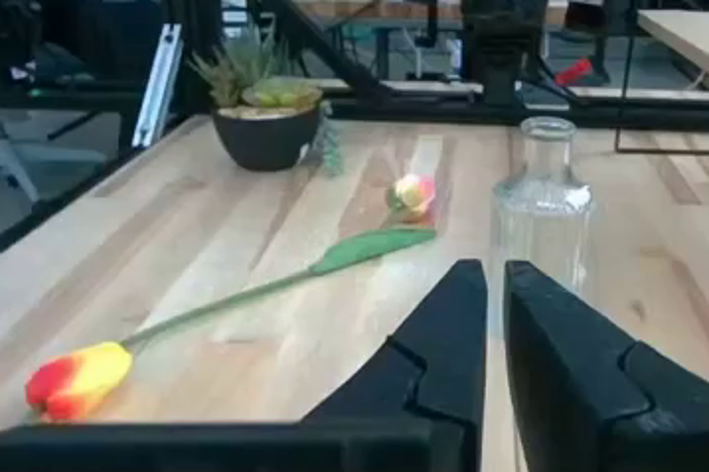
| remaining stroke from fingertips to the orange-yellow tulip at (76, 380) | 17 cm. |
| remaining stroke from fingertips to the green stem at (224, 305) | 25 cm. |
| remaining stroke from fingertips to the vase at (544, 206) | 21 cm. |
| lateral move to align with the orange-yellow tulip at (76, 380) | Left 20 cm. |
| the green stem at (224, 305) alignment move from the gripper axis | Left 15 cm, then down 16 cm. |
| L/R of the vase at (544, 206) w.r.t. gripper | Right. |
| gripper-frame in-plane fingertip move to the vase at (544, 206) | Right 4 cm, then down 7 cm. |
